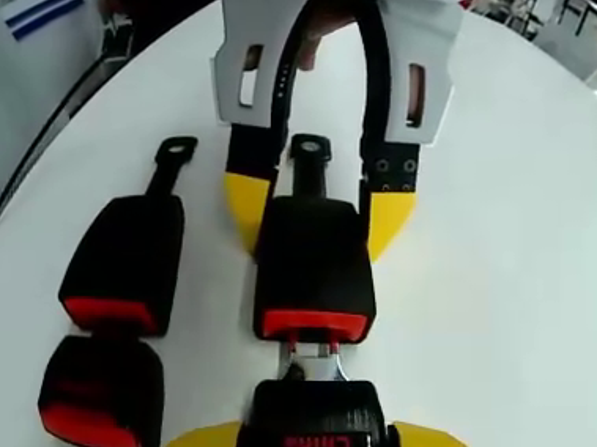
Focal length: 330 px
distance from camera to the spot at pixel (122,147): 0.246 meters
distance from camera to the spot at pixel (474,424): 0.128 meters
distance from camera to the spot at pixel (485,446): 0.119 meters
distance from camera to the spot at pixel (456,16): 0.106 meters
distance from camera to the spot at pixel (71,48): 1.420 meters
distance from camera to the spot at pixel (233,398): 0.132 meters
